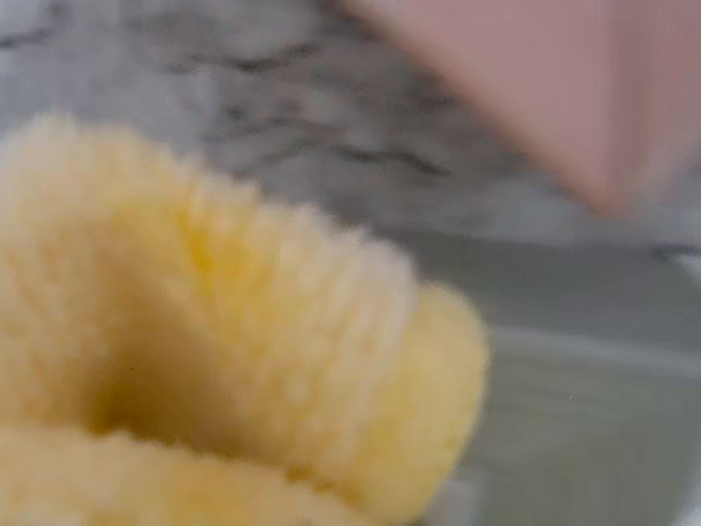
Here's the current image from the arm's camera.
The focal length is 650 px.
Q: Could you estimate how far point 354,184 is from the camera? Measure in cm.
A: 7.9 cm.
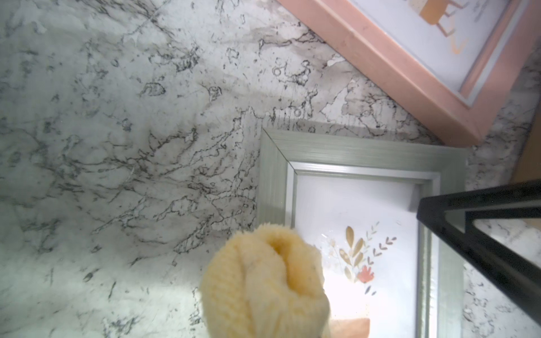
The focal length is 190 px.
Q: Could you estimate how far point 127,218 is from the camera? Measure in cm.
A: 12.1 cm.
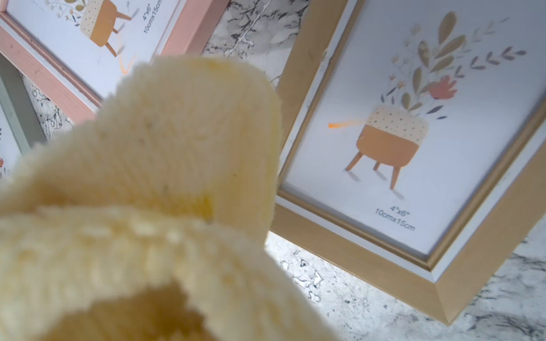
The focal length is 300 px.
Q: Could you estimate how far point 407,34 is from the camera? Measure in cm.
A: 18.5 cm.
